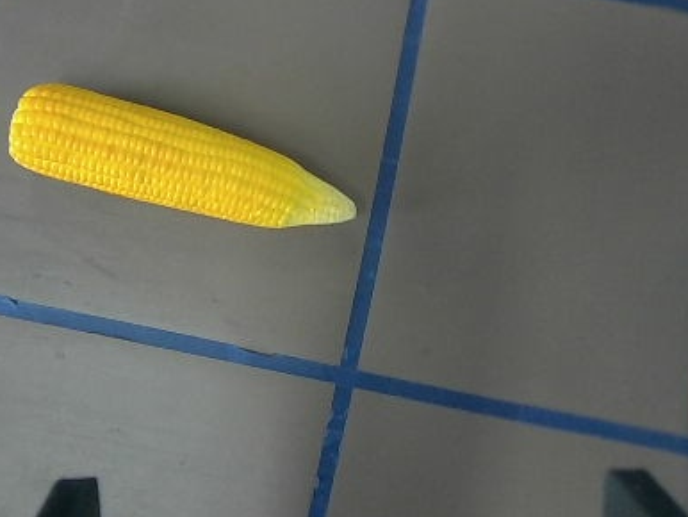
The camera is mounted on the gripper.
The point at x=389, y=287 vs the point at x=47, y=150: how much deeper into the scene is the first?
63mm
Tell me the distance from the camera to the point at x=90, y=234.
451mm
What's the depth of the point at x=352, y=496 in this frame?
467mm
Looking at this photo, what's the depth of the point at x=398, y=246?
462mm
